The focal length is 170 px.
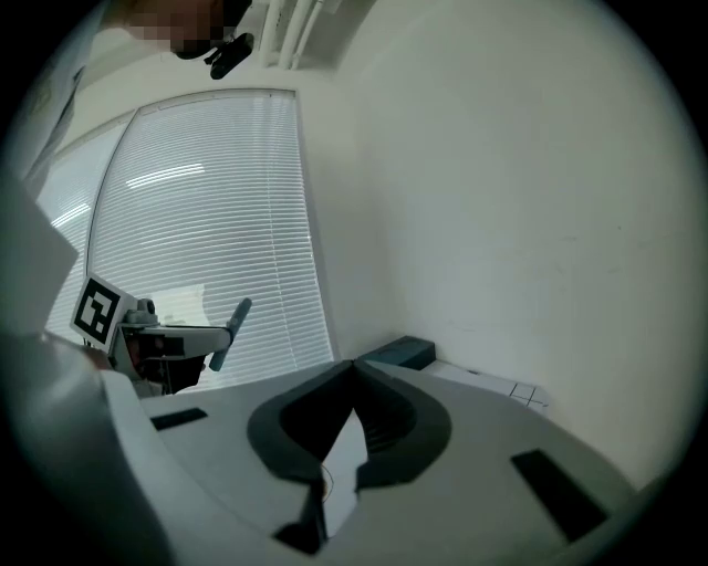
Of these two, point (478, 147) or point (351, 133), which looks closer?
point (478, 147)

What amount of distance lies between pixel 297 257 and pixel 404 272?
0.42 metres

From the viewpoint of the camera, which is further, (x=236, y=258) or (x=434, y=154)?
(x=236, y=258)

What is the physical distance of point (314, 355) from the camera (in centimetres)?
62.4

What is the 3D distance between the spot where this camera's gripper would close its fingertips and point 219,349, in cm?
16.2

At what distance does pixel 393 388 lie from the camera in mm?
64

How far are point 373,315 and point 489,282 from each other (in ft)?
1.53

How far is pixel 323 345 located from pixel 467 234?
0.62 meters

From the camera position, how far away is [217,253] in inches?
20.29

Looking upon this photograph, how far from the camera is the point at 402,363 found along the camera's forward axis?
1.499 feet

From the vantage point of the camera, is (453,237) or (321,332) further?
(321,332)

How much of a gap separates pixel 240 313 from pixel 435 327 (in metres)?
0.54

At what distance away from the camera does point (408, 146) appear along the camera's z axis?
1.531 ft

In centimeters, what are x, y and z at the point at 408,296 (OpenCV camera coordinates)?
(20.4, 5.9, 61.5)

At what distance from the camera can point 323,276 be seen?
64.3 cm

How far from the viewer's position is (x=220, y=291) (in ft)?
1.68

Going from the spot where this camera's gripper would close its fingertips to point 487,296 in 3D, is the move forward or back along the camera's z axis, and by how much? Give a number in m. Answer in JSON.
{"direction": "forward", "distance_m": 0.248}

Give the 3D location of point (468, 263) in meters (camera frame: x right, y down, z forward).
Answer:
(0.298, -0.046, 0.389)

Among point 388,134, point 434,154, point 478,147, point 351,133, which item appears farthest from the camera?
point 351,133

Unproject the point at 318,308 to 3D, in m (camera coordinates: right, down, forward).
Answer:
(-0.147, 0.111, 0.652)

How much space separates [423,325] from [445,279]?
198mm

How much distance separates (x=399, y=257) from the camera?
0.62 m

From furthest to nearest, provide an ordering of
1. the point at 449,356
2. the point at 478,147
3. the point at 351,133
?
the point at 351,133
the point at 449,356
the point at 478,147

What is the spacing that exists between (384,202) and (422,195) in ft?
0.64

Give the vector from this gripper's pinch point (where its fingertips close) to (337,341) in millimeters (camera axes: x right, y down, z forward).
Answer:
(-60, 183, 529)

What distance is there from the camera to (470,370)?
1.303ft

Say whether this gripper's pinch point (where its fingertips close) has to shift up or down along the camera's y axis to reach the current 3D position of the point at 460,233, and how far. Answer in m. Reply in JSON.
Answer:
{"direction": "up", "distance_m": 0.179}
